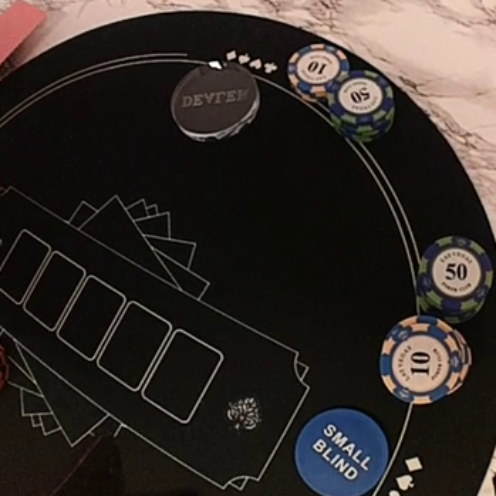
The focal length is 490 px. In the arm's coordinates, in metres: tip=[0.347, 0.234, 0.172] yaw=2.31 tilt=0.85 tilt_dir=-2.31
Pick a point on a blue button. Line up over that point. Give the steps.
Blue button: at (341, 446)
Where the gripper would land: (342, 432)
Gap right in the image ≈ 0.000 m
Gap up in the image ≈ -0.008 m
Image right, in the arm's axes = (cos(yaw), sin(yaw)) = (cos(2.31), sin(2.31)) = (-0.674, 0.739)
Image up, in the arm's axes = (-sin(yaw), cos(yaw)) = (-0.739, -0.674)
Move = gap right × image right + gap up × image up = 0.000 × (-0.674, 0.739) + (-0.008) × (-0.739, -0.674) = (0.006, 0.005) m
Target = tip + move = (0.347, 0.234) + (0.006, 0.005) = (0.353, 0.239) m
Length of the move = √(0.006² + 0.005²) = 0.008 m
Lined up to begin with (within 0.02 m)? 0.008 < 0.02, so yes
